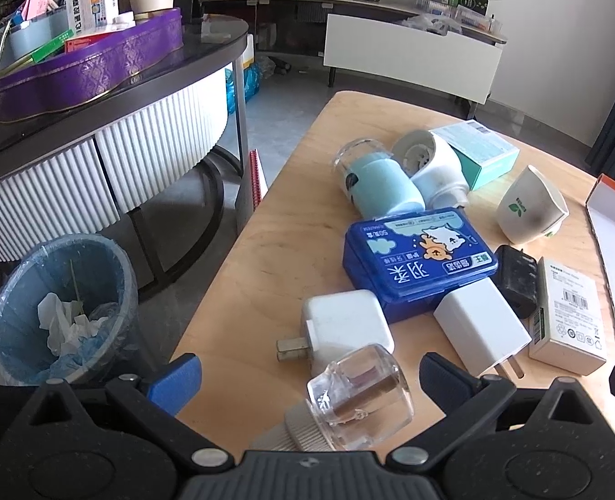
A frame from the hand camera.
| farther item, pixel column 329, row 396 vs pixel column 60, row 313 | pixel column 60, row 313 |
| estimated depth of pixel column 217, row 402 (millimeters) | 157 |
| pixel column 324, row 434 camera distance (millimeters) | 119 |
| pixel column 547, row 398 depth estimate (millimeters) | 69 |
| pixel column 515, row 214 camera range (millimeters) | 233 |
